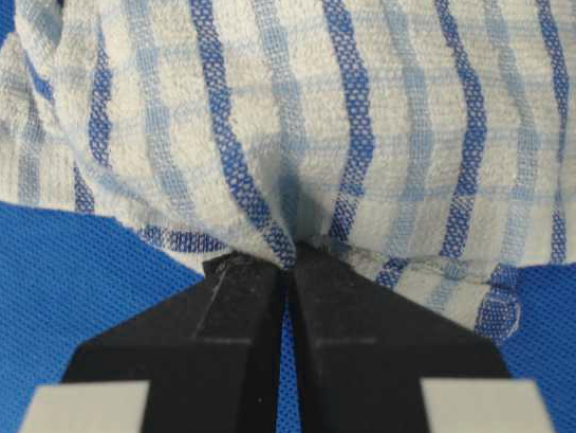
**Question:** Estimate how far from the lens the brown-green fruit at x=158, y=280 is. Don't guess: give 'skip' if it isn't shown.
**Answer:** skip

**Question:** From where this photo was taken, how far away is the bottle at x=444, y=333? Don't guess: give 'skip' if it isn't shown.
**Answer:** skip

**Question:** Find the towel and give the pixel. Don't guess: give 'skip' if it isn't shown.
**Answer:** x=310, y=102

